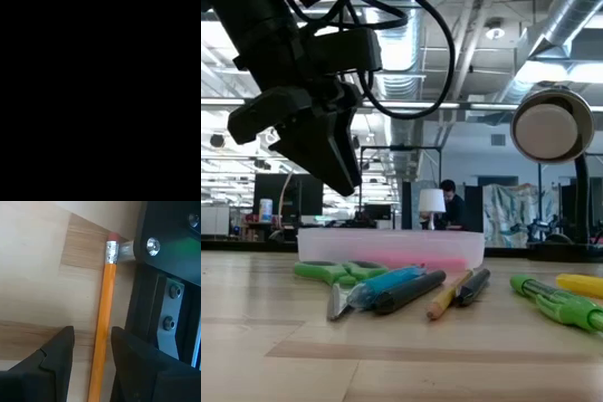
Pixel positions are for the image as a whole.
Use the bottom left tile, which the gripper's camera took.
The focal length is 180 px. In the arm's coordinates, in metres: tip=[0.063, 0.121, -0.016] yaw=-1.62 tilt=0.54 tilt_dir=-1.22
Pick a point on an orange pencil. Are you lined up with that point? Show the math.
Orange pencil: pixel (108, 285)
Spot straight below the gripper: (87, 332)
Offset right in the image ≈ 0.013 m
Offset up in the image ≈ 0.029 m
Image right, in the arm's axes = (cos(yaw), sin(yaw)) = (cos(-1.62), sin(-1.62)) = (-0.049, -0.999)
Image up, in the arm's axes = (-sin(yaw), cos(yaw)) = (0.999, -0.049)
Move = offset right × image right + offset up × image up = 0.013 × (-0.049, -0.999) + 0.029 × (0.999, -0.049) = (0.028, -0.014) m
Goal = tip + move = (0.063, 0.121) + (0.028, -0.014) = (0.091, 0.107) m
Length of the move = √(0.028² + (-0.014)²) = 0.031 m
Lined up (within 0.02 m)? 0.031 ≥ 0.02, so no
